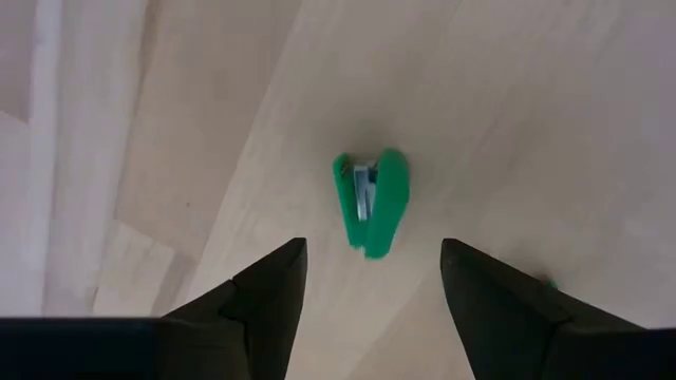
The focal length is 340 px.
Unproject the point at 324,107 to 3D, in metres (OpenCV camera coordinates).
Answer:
(-0.006, -0.034, 0.134)

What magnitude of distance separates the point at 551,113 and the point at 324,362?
0.526ft

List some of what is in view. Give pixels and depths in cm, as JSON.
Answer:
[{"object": "small green stapler", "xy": [372, 201], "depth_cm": 13.4}]

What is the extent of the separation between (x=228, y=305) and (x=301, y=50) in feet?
0.325

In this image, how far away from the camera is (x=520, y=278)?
76mm

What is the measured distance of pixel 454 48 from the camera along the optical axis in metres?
0.119

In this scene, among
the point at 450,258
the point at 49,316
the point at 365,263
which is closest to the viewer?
the point at 450,258

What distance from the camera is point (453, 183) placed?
0.137 metres

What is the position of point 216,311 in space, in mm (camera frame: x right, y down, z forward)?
(-22, 21, 60)

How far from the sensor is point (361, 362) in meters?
0.181

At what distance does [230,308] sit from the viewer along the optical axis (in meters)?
0.061

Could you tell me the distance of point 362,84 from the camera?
0.422 feet

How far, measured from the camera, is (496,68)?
0.119 meters

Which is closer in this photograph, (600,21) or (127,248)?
(600,21)

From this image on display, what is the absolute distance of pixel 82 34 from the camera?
0.139 meters

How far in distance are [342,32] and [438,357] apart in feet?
0.513

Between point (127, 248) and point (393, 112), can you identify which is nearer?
point (393, 112)

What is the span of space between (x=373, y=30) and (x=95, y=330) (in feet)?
0.388
